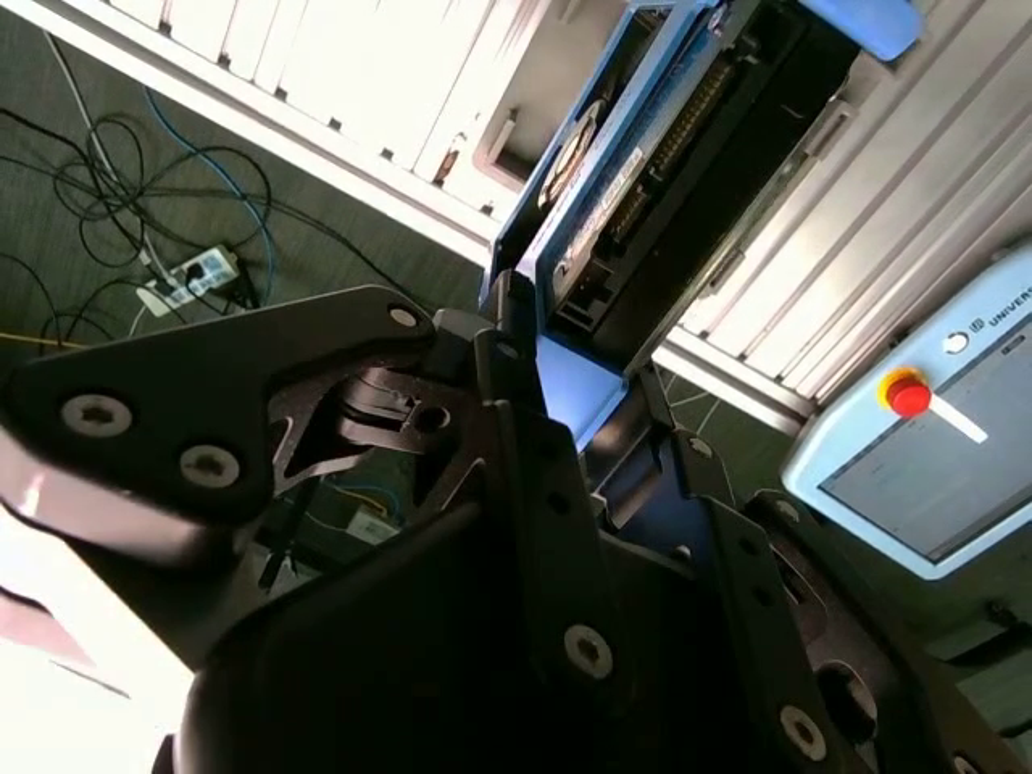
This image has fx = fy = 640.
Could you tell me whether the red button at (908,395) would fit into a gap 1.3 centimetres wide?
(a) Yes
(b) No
b
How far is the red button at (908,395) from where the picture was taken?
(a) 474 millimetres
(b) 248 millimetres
a
